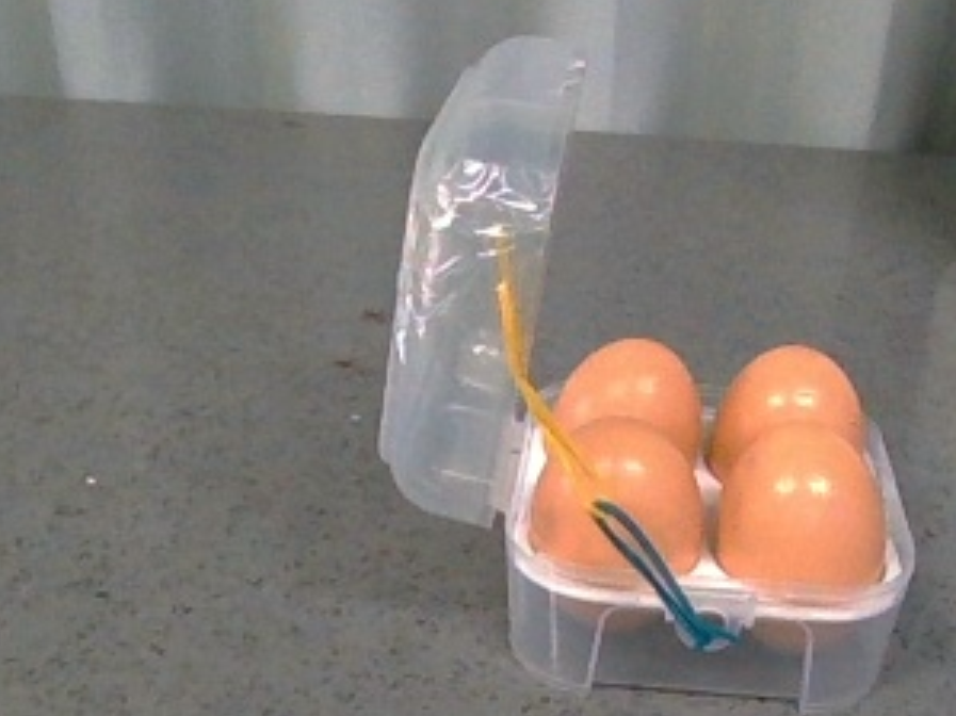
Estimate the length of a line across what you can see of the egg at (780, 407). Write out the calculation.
Physical size ≈ 3.8 cm
Edge pixels: (719, 421), (856, 391)
Size in pixels = √((856 - 719)² + (421 - 391)²) = 140 px
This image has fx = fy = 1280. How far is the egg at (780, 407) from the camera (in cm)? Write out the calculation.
Depth = focal length · physical size / size in pixels = 1280 · 3.8 / 140 = 34.7 cm
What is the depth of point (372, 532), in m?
0.379
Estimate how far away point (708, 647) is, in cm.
30.2
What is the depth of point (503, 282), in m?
0.267
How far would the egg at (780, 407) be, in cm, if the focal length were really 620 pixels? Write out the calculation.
Depth = focal length · physical size / size in pixels = 620 · 3.8 / 140 = 16.8 cm
